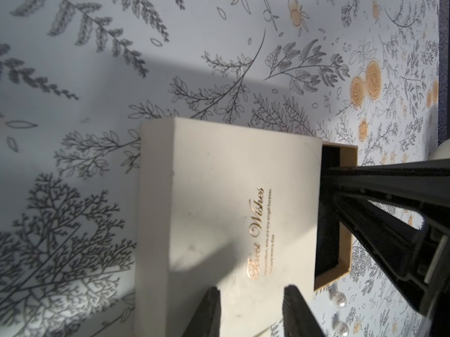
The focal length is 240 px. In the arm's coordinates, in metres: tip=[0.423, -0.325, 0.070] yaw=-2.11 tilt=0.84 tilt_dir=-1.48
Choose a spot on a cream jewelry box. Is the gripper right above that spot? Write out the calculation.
Cream jewelry box: pixel (225, 230)
Going straight down, the gripper lands at: (232, 286)
Error right in the image ≈ -0.004 m
Error up in the image ≈ 0.024 m
Image right, in the arm's axes = (cos(yaw), sin(yaw)) = (cos(-2.11), sin(-2.11)) = (-0.513, -0.858)
Image up, in the arm's axes = (-sin(yaw), cos(yaw)) = (0.858, -0.513)
Move = error right × image right + error up × image up = -0.004 × (-0.513, -0.858) + 0.024 × (0.858, -0.513) = (0.023, -0.009) m
Target = tip + move = (0.423, -0.325) + (0.023, -0.009) = (0.446, -0.334) m
Distance to move = √(0.023² + (-0.009)²) = 0.025 m
Lined up (within 0.02 m)? 0.025 ≥ 0.02, so no
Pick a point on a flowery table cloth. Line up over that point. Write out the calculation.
Flowery table cloth: pixel (31, 58)
Going straight down, the gripper lands at: (232, 286)
Error right in the image ≈ -0.062 m
Error up in the image ≈ 0.084 m
Image right, in the arm's axes = (cos(yaw), sin(yaw)) = (cos(-2.11), sin(-2.11)) = (-0.513, -0.858)
Image up, in the arm's axes = (-sin(yaw), cos(yaw)) = (0.858, -0.513)
Move = error right × image right + error up × image up = -0.062 × (-0.513, -0.858) + 0.084 × (0.858, -0.513) = (0.104, 0.010) m
Target = tip + move = (0.423, -0.325) + (0.104, 0.010) = (0.527, -0.315) m
Distance to move = √(0.104² + 0.010²) = 0.104 m
Lined up to begin with (within 0.02 m)? 0.104 ≥ 0.02, so no
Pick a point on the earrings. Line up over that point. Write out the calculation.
Earrings: pixel (341, 299)
Going straight down, the gripper lands at: (232, 286)
Error right in the image ≈ 0.154 m
Error up in the image ≈ -0.074 m
Image right, in the arm's axes = (cos(yaw), sin(yaw)) = (cos(-2.11), sin(-2.11)) = (-0.513, -0.858)
Image up, in the arm's axes = (-sin(yaw), cos(yaw)) = (0.858, -0.513)
Move = error right × image right + error up × image up = 0.154 × (-0.513, -0.858) + (-0.074) × (0.858, -0.513) = (-0.142, -0.094) m
Target = tip + move = (0.423, -0.325) + (-0.142, -0.094) = (0.281, -0.419) m
Distance to move = √((-0.142)² + (-0.094)²) = 0.170 m
Lined up to begin with (within 0.02 m)? 0.170 ≥ 0.02, so no
